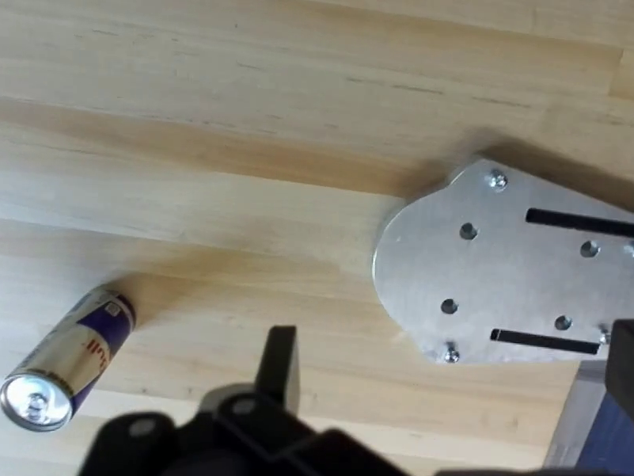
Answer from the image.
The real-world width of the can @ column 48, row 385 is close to 2.1 inches.
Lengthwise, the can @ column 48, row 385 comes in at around 5.2 inches.
